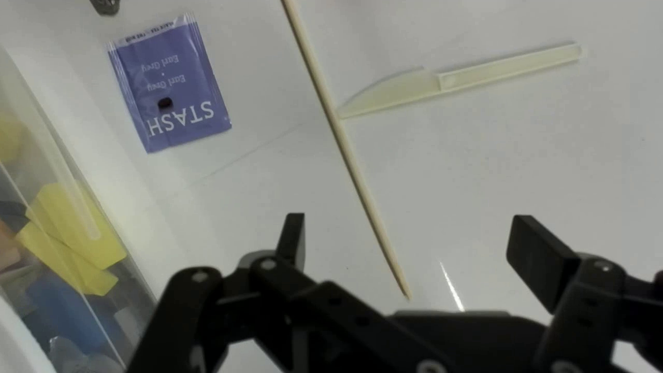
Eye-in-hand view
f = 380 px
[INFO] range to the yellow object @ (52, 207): 240 mm.
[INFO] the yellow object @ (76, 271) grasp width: 17 mm.
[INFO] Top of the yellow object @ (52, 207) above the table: 41 mm.
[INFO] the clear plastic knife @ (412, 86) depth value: 236 mm.
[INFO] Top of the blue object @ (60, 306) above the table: 44 mm.
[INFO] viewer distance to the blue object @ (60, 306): 245 mm.
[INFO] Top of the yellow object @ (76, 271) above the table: 45 mm.
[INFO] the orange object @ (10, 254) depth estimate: 248 mm.
